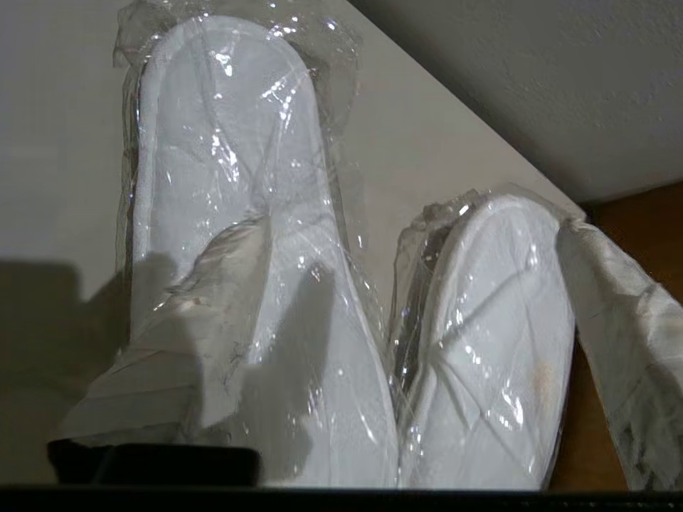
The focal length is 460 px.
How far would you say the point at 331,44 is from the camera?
295 millimetres

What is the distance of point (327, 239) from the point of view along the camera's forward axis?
23.0cm

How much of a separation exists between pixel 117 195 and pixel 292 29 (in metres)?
0.145

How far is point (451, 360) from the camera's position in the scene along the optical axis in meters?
0.246

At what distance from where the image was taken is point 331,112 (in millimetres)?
287

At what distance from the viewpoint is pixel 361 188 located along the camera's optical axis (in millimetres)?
289

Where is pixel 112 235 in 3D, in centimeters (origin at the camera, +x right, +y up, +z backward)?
(-10.3, 0.9, -21.4)

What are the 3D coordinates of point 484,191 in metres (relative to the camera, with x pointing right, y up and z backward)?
(0.112, 0.050, -0.348)

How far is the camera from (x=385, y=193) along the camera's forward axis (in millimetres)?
299

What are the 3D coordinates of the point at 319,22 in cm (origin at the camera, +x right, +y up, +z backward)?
(-1.3, 15.0, -29.3)

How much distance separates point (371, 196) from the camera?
0.292m

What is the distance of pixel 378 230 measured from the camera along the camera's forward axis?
29.1 cm

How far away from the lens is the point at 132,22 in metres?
0.233
